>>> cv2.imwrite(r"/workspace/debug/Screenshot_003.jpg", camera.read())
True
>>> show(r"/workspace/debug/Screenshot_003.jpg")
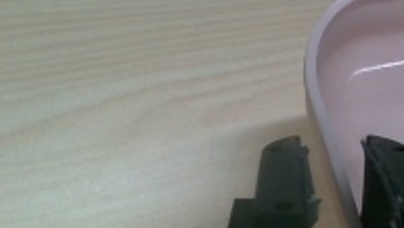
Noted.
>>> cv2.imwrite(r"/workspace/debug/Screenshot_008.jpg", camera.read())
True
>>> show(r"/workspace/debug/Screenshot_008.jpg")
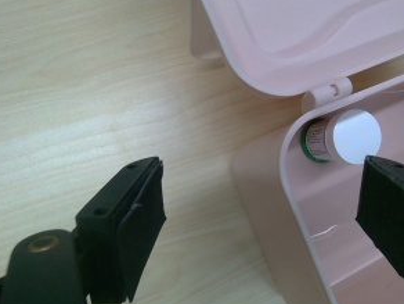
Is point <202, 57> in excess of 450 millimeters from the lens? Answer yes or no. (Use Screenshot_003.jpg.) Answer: No
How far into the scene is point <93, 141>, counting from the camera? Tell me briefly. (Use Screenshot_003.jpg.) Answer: The camera sees point <93, 141> at a depth of 206 millimeters.
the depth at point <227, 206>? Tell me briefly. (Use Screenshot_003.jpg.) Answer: The range from the camera to point <227, 206> is 201 millimeters.
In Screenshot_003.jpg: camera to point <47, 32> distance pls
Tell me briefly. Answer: Measured from the camera, point <47, 32> is 216 millimeters away.
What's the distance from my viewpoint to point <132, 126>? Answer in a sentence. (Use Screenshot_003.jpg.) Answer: From where the picture was taken, point <132, 126> is about 208 millimeters away.
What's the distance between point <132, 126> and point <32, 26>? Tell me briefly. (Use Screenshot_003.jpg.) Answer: distance from point <132, 126> to point <32, 26> is roughly 61 millimeters
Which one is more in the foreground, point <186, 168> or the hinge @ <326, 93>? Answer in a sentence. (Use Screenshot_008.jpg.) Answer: Comparing how far point <186, 168> and the hinge @ <326, 93> are from the camera, the nearer is the hinge @ <326, 93>.
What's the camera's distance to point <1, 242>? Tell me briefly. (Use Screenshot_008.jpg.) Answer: The camera sees point <1, 242> at a depth of 226 millimeters.
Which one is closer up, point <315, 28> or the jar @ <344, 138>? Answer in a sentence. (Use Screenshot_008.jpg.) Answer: Of point <315, 28> and the jar @ <344, 138>, the shallower in depth is point <315, 28>.
